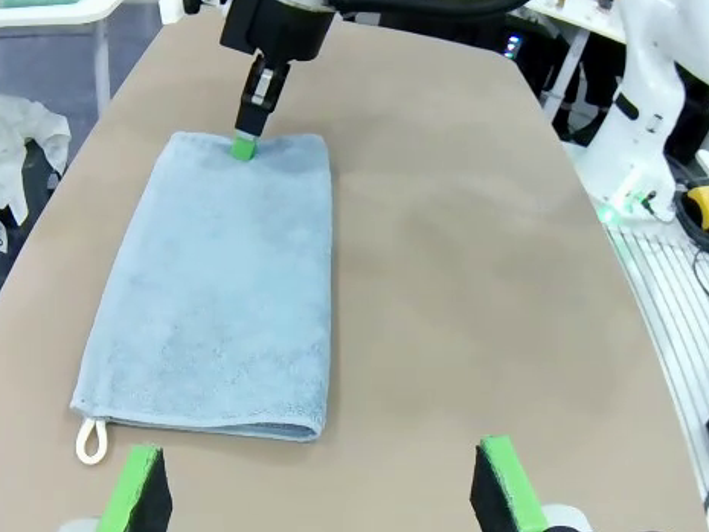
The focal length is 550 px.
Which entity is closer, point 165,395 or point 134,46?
point 165,395

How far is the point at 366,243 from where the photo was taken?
0.510 m

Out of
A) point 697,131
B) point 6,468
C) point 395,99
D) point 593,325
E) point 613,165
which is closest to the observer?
point 6,468

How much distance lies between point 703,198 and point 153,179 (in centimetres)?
98.0

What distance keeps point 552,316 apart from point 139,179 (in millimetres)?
419

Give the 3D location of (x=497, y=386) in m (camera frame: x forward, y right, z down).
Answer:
(0.425, 0.115, 0.095)

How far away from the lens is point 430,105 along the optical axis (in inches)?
28.85

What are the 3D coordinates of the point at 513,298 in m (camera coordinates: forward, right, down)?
(0.500, 0.147, 0.028)

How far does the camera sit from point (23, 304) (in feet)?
1.264

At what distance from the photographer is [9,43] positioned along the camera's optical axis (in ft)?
8.196

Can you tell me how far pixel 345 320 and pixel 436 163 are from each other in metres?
0.271

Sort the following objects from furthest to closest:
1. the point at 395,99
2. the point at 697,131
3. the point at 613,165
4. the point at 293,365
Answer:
1. the point at 697,131
2. the point at 613,165
3. the point at 395,99
4. the point at 293,365

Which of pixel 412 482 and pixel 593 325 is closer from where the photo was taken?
pixel 412 482

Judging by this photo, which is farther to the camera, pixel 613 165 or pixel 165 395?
pixel 613 165

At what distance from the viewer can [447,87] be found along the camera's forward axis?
790mm

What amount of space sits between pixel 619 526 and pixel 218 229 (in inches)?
16.38

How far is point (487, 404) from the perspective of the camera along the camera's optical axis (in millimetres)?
411

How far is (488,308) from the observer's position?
0.483 meters

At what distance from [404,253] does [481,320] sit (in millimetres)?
95

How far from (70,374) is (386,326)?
0.809 ft

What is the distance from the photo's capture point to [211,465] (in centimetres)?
33.2

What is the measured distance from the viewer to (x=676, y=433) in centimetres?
42.4

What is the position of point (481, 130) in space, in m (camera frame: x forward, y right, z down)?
(0.716, 0.170, -0.183)
